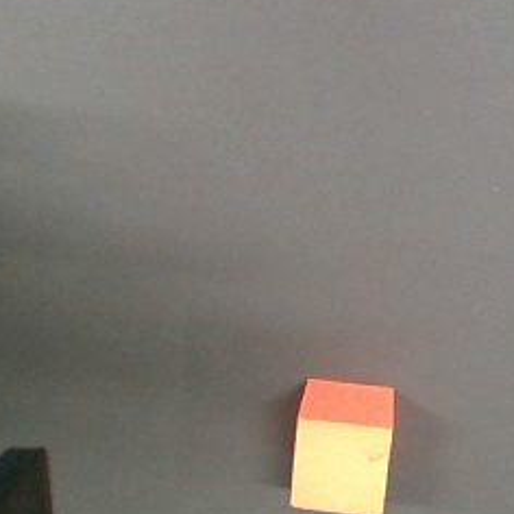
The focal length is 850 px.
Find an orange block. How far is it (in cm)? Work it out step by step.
Position in the image: (343, 417)
Endpoints: (336, 513), (349, 383)
Size in the image = sqrt((349 - 336)**2 + (513 - 383)**2) = 131 px
Real size ~ 8.3 cm
Depth = focal length * real size / size in the image = 850 * 8.3 / 131 = 53.9 cm
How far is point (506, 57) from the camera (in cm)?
53.5
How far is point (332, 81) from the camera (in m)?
0.55
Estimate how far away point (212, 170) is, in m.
0.56
